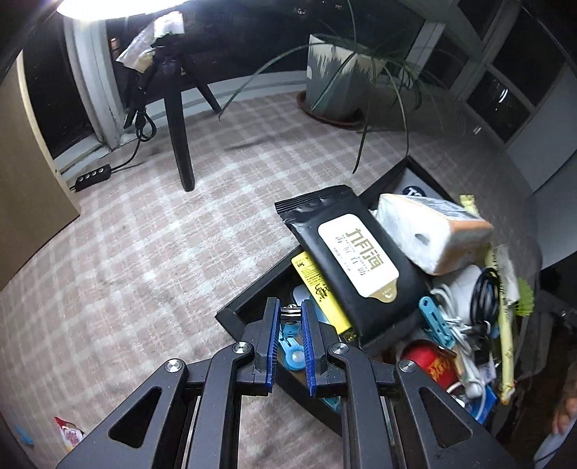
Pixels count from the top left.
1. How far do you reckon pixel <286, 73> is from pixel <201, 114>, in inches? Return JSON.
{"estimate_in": 9}
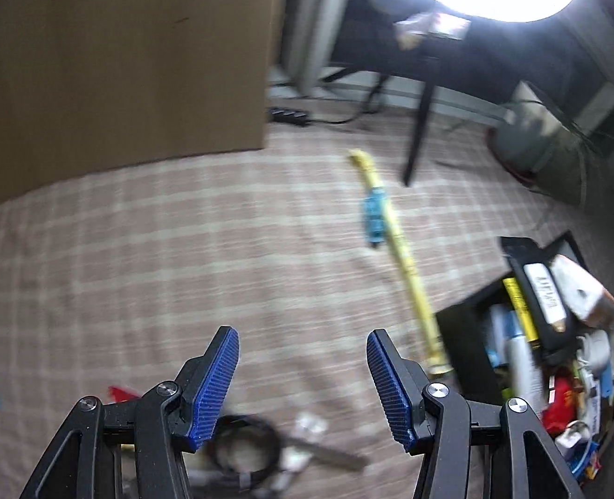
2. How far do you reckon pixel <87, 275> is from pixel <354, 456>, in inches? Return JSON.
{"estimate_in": 11}
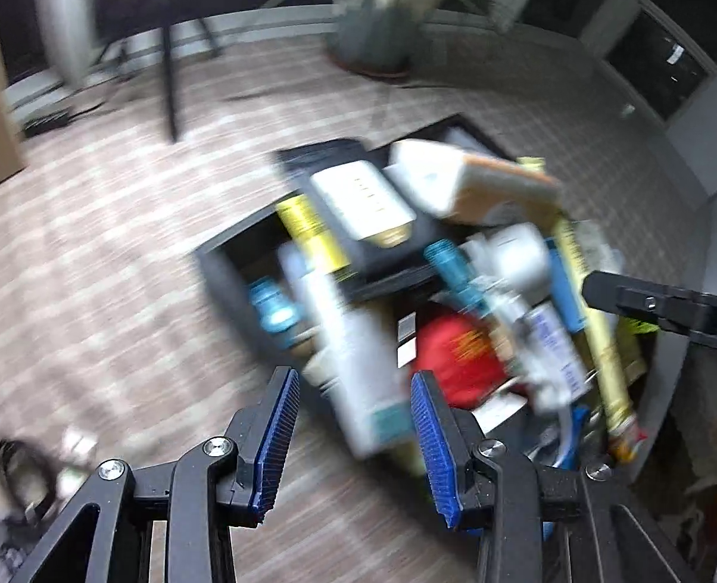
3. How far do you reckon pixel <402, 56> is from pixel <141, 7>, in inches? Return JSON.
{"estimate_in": 14}
